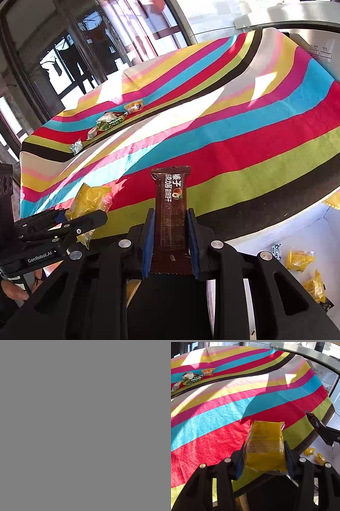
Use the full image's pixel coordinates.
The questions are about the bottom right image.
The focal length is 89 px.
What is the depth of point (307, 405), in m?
0.278
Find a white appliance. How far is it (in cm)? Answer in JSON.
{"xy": [329, 377], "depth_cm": 35.0}
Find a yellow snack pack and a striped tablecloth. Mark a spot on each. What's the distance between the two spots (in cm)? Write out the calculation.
Yellow snack pack: at (264, 444), depth ≈ 9.2 cm
Striped tablecloth: at (208, 416), depth ≈ 16.5 cm
Gap in the image plane ≈ 12.9 cm
Depth gap = 16.5 − 9.2 = 7.3 cm
Distance = √(gap in the image plane² + depth gap²) = √(12.9² + 7.3²) = 14.8 cm
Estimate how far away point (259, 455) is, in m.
0.085
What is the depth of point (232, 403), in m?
0.207
